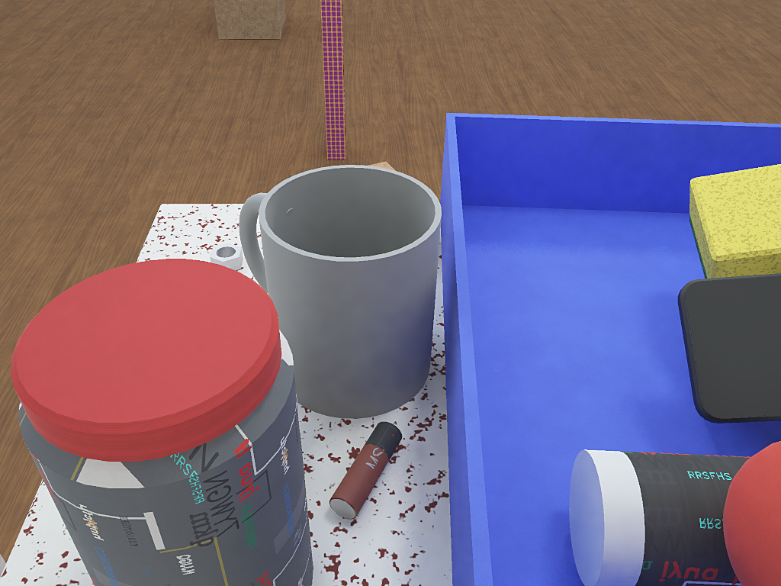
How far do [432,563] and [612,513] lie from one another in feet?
0.276

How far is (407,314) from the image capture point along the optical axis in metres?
0.330

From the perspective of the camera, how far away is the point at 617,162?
500mm

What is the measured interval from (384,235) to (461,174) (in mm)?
147

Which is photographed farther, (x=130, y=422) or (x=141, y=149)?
(x=141, y=149)

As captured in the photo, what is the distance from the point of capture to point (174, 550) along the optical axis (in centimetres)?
20.1

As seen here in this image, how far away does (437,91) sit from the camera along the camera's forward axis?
7.457 ft

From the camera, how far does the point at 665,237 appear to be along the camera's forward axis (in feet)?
1.630

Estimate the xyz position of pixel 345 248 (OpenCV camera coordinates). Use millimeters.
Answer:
(-26, -26, 396)

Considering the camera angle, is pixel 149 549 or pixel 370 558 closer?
pixel 149 549

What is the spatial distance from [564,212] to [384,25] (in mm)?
2505

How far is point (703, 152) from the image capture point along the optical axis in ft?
1.615

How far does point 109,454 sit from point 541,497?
0.691 ft

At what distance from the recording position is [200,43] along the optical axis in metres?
2.596

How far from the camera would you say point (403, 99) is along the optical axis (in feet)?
7.263

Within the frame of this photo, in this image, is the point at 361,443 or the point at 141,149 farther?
the point at 141,149

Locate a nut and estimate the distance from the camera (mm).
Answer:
(227, 255), 470 mm

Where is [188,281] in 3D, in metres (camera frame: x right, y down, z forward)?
(-0.065, -0.004, 0.219)

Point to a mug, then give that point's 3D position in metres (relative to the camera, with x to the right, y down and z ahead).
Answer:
(349, 302), at (-0.019, 0.004, 0.312)
